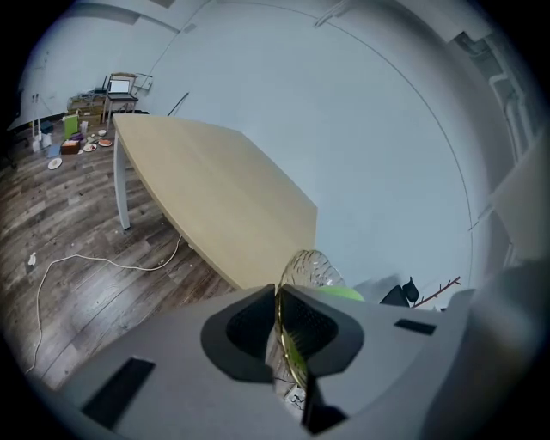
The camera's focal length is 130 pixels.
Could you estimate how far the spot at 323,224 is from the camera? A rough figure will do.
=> Roughly 1145 mm.
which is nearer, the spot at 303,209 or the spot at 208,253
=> The spot at 208,253.
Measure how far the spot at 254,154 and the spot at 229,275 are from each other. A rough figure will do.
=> I'd say 843 mm.
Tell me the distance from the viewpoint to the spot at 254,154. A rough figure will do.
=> Its depth is about 857 mm.
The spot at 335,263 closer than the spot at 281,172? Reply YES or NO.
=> NO
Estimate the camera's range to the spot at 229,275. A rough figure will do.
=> The camera is 253 mm from the spot at 229,275.
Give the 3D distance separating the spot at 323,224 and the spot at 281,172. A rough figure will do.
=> roughly 597 mm
